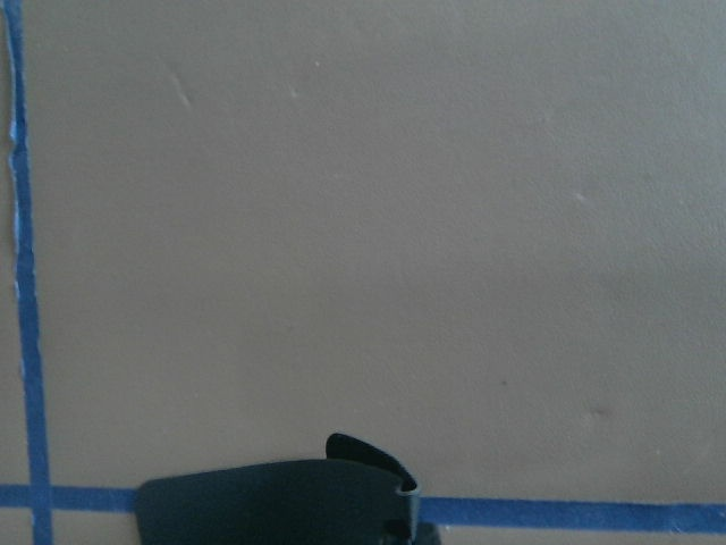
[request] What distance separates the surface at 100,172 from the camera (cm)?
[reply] Approx. 21.6 cm
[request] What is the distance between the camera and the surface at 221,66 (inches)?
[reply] Approx. 8.1 in
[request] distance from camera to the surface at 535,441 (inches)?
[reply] Approx. 7.3 in
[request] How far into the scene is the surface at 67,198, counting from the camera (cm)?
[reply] Approx. 21.9 cm
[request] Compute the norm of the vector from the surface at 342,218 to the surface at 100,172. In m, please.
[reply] Approx. 0.104 m
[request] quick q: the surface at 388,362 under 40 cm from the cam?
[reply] Yes
